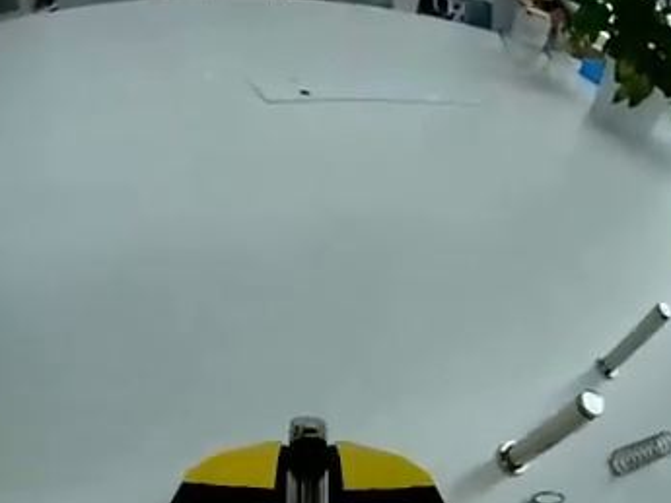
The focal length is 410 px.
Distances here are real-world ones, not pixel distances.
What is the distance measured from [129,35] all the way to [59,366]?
1.746 feet

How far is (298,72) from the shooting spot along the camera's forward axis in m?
0.44

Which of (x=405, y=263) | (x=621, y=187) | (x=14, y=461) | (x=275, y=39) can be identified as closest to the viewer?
(x=14, y=461)

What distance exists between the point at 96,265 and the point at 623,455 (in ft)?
0.98

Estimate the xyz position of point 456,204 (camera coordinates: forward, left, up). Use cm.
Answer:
(30.0, -9.1, 3.5)

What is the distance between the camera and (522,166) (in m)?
0.38

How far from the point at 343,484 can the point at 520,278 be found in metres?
0.21

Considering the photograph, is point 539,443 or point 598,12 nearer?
point 539,443

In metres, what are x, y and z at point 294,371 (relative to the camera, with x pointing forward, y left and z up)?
(0.175, 0.018, -0.053)

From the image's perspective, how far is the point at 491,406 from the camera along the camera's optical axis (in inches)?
7.07

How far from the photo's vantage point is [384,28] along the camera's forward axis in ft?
2.45

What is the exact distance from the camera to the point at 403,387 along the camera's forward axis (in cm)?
18.0

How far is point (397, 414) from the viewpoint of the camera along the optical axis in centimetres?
17.0

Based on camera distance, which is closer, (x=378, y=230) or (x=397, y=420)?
(x=397, y=420)

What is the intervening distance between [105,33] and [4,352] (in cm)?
55.3

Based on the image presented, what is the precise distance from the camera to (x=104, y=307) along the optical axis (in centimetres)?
17.6

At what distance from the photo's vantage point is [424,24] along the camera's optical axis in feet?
2.97

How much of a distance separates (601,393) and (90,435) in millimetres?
264

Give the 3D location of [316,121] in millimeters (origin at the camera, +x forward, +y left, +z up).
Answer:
(356, 17, 117)

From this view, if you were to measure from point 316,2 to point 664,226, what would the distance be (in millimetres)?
854

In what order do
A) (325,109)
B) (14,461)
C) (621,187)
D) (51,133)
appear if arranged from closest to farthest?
1. (14,461)
2. (51,133)
3. (325,109)
4. (621,187)

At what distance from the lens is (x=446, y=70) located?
59.1cm

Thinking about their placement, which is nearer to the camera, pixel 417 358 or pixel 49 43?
pixel 417 358
